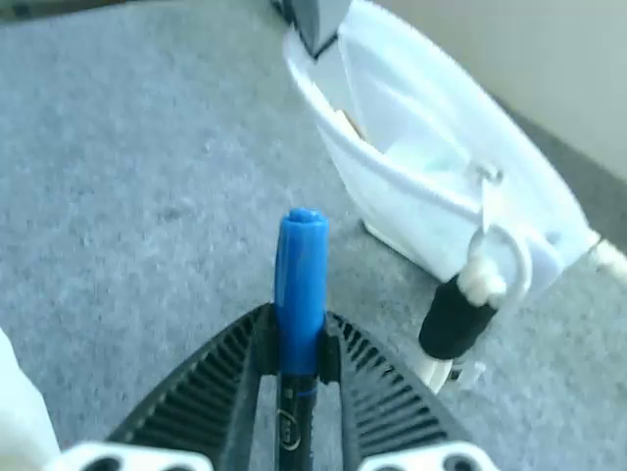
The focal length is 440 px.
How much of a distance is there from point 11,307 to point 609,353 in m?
0.390

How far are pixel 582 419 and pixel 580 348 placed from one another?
5.1 cm

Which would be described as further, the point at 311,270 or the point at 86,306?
the point at 86,306

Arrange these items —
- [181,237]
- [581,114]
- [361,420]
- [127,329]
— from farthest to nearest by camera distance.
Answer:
[581,114], [181,237], [127,329], [361,420]

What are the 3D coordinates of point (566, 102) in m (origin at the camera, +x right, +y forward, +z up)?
(0.249, 0.457, 0.138)

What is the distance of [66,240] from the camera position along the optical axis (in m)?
0.308

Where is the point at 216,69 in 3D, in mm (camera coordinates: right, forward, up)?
(-119, 482, 181)

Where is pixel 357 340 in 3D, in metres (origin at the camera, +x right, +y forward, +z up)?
(0.008, 0.116, -0.028)

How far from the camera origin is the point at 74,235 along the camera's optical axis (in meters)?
0.312

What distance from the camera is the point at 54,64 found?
1.473 ft

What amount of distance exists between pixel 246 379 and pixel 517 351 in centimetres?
24.6

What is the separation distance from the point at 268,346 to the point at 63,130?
0.360 m

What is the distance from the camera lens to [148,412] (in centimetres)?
8.4

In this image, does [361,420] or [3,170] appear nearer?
[361,420]

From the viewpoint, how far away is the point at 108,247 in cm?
30.8

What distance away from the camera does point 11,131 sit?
1.228ft

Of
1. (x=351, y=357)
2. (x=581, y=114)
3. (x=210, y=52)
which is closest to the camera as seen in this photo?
(x=351, y=357)

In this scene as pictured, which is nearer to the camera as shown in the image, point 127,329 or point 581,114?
point 127,329

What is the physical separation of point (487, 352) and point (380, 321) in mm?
72

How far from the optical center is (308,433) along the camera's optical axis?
12.7cm

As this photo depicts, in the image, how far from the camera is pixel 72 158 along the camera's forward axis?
36.2 cm

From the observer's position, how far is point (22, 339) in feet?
0.850

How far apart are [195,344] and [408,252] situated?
16.5cm
